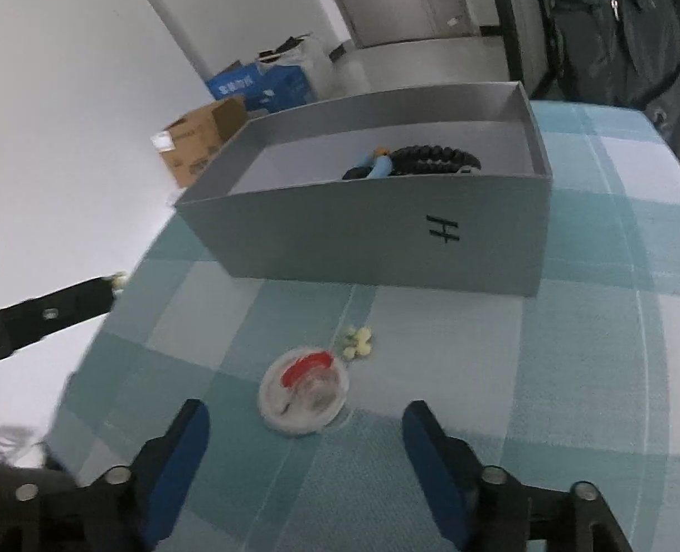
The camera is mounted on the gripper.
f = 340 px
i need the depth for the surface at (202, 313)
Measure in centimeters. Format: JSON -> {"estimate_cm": 19.9}
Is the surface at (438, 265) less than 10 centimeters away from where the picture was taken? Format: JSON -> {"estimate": false}
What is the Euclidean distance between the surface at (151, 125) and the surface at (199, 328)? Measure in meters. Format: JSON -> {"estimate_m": 1.030}
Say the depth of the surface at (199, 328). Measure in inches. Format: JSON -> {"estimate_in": 7.5}
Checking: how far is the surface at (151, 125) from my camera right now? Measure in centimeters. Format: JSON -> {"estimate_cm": 90.8}
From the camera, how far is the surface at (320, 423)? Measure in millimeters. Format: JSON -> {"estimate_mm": 129}
